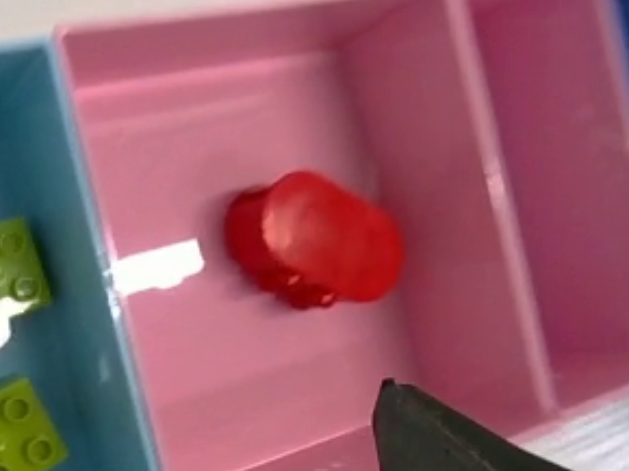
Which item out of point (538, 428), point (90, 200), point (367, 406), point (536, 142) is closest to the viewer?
point (90, 200)

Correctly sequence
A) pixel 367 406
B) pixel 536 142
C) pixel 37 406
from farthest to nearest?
pixel 536 142, pixel 367 406, pixel 37 406

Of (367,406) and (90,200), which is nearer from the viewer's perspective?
(90,200)

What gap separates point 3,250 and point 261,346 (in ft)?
0.371

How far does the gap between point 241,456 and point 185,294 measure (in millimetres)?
68

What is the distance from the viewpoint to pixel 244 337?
33.4 centimetres

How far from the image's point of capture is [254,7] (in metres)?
0.277

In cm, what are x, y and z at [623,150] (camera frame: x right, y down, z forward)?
(12.1, -3.3, 36.2)

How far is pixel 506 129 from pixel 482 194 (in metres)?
0.095

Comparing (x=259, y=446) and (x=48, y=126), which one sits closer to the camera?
(x=48, y=126)

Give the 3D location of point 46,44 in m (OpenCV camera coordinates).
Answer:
(-0.077, -0.055, 0.238)

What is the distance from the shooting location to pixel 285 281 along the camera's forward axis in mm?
321

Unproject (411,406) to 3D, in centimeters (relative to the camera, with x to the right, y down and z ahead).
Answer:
(1.4, 2.6, 13.2)

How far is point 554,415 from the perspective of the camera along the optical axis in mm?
319

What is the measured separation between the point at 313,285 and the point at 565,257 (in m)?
0.135

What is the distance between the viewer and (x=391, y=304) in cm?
37.2

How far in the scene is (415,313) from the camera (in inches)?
14.50

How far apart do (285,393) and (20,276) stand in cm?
12.0

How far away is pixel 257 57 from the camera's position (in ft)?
1.128

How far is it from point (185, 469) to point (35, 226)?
0.109m

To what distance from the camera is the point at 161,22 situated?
260 millimetres

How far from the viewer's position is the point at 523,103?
398 millimetres

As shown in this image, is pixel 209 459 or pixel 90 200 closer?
pixel 90 200
